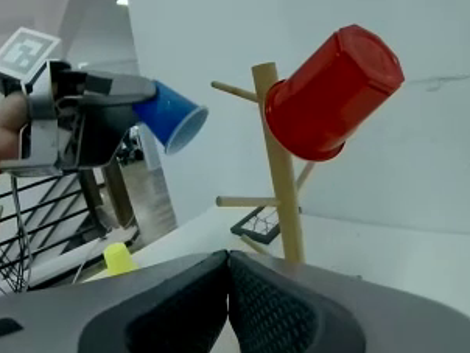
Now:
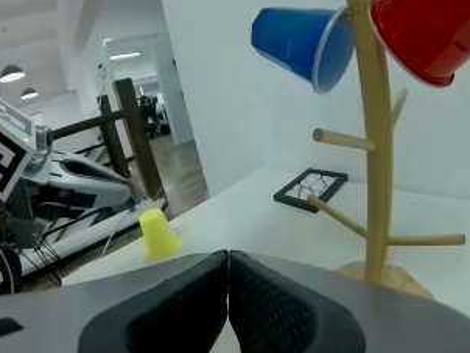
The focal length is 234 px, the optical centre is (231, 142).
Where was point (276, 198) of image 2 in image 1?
[232, 230]
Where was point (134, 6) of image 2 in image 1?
[111, 31]
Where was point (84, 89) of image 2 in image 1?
hidden
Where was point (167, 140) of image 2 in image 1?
[141, 166]
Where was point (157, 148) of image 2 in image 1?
[131, 174]
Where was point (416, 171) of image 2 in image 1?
[361, 205]
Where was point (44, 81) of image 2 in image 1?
hidden
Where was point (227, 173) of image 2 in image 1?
[193, 204]
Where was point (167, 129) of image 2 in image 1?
[141, 155]
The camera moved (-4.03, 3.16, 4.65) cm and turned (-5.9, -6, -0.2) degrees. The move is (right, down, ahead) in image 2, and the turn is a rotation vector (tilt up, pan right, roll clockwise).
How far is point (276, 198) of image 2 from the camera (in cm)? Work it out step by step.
Match in image 1: (232, 230)
Lens distortion: small
Without the rotation = (232, 230) rotated by (5.9, 6, 0.2) degrees = (256, 204)
Shift in x = 256 - 276 = -20 px
Pixels from centre = 256 - 231 = 25 px
Depth = (focal length * move right - pixels from centre * move ahead) / shift = (234 * (-4.03) - 25 * 4.65) / (-20) = (-943.02 - 116.25) / (-20) = -1059.27 / (-20) = 53.0 cm
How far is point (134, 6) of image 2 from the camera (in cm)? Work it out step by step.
Match in image 1: (111, 31)
Lens distortion: too large to triangulate
Depth by eye: about 376.8 cm
